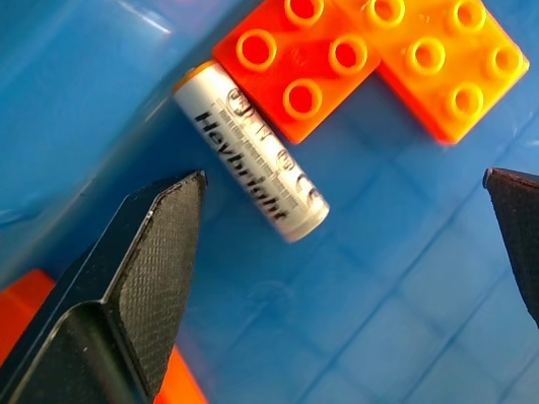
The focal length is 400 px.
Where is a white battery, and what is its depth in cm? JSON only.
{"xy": [256, 157], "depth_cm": 9.3}
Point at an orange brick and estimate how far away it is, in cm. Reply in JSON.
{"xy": [450, 61], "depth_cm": 10.1}
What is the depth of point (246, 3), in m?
0.10
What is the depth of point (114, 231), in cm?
6.8
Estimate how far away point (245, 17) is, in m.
0.10
